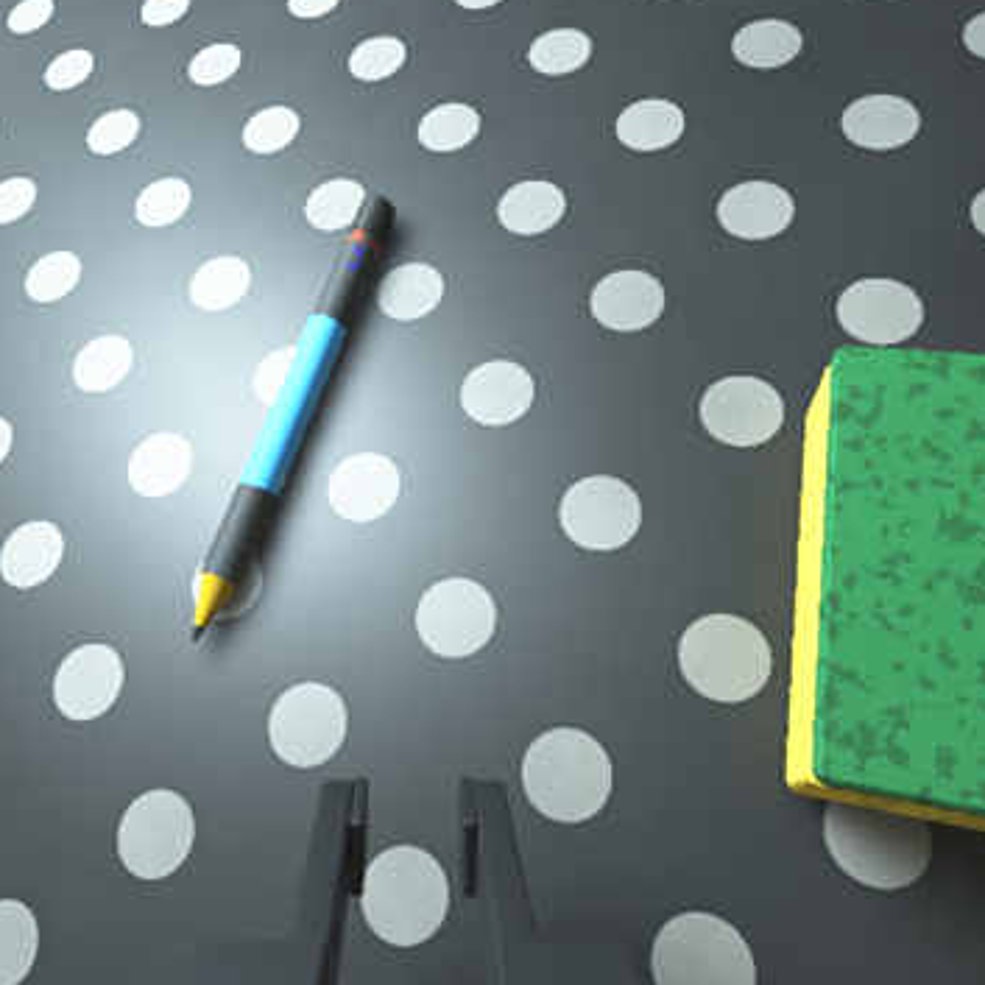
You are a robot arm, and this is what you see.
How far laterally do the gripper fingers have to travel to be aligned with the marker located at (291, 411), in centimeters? Left 3.3cm
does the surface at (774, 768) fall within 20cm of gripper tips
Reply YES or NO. YES
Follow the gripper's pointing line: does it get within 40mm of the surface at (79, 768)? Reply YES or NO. NO
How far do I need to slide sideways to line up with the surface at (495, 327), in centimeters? Right 2.3cm
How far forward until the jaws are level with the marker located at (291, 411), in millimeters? 80mm
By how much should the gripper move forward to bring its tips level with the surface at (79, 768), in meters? 0.053m
